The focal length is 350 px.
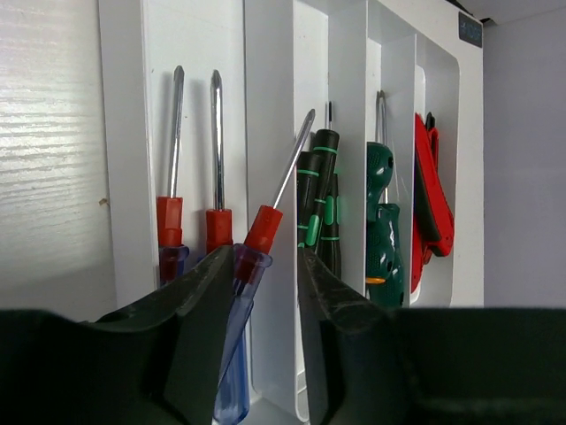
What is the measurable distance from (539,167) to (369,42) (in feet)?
1.507

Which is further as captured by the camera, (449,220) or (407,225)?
(449,220)

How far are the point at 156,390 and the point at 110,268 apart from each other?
105mm

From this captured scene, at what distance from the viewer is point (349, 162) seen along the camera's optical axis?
0.248m

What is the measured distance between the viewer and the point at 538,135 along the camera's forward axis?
0.562 metres

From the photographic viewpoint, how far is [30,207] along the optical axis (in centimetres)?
13.3

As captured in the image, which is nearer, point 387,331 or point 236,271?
point 387,331

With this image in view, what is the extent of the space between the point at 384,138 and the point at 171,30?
20.5cm

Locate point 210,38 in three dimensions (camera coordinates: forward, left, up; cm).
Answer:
(18.1, 3.5, 9.3)

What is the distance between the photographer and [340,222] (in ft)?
0.837

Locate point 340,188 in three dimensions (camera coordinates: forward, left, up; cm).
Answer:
(25.4, -4.7, 2.0)

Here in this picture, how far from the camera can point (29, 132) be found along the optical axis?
13.2 centimetres

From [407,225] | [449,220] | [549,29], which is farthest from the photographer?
[549,29]

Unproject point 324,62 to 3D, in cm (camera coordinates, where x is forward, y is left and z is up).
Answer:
(24.8, -3.4, 11.0)

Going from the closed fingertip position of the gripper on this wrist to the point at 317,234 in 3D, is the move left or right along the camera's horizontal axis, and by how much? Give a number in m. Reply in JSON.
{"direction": "right", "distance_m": 0.033}

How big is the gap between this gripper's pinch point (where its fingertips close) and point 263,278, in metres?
0.062

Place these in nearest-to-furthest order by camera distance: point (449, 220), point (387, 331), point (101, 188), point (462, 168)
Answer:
1. point (387, 331)
2. point (101, 188)
3. point (449, 220)
4. point (462, 168)

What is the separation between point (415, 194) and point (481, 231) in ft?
1.104

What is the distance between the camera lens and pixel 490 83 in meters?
0.590

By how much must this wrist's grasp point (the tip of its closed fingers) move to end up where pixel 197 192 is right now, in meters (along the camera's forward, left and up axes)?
(0.033, 0.036, 0.029)

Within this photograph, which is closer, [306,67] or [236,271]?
[236,271]

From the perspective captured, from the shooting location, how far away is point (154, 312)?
79 mm

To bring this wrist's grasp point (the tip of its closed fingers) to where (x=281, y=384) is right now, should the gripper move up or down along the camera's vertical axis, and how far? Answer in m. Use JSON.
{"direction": "down", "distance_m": 0.082}

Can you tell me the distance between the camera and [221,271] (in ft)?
0.409

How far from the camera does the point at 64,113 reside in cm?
13.9

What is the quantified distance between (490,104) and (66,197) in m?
0.671

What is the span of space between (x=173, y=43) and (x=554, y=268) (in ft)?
2.280
